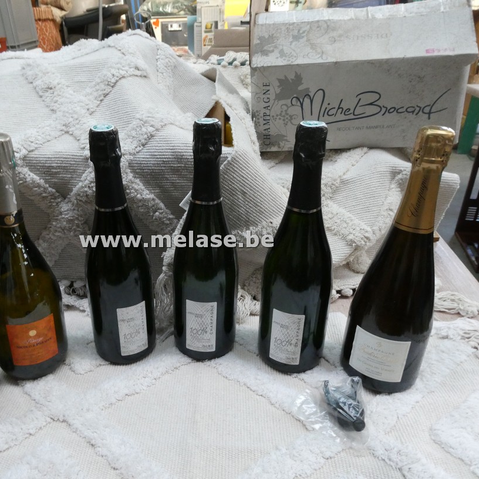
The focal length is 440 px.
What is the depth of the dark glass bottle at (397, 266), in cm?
51.6
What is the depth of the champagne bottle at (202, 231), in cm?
57.6
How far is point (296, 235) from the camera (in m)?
0.506
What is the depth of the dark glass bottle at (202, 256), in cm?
57.6
